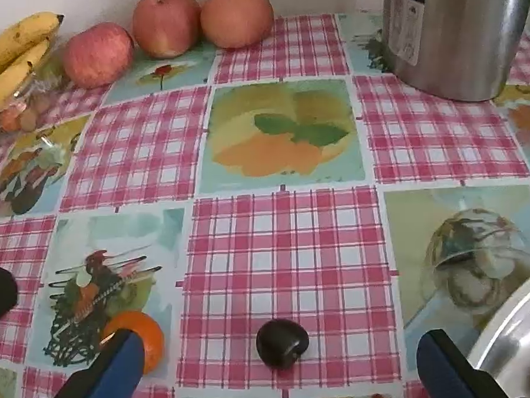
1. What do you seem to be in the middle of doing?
I seem to be reaching for the small dark, round item on the table.
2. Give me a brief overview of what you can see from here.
I'm looking down at a table covered with a red-and-white checked cloth that has printed picture squares. A small dark, shiny, round item sits near my gripper, with a small orange one to its left. Reddish round fruits and bananas are along the back, with a tall silvery container at the top right and part of a shiny rounded object at the right edge.
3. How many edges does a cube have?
Twelve edges
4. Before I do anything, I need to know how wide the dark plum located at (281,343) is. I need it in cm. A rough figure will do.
The dark plum located at (281,343): about 3cm.
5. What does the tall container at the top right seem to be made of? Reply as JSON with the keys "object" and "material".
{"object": "tall container", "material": "metal"}
